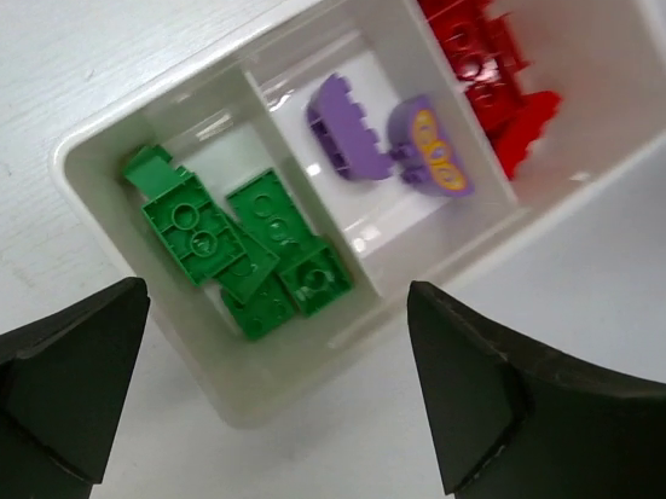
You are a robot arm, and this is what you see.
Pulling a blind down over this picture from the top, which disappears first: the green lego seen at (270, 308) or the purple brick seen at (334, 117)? The purple brick
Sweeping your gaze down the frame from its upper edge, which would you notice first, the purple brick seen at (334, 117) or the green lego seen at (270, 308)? The purple brick
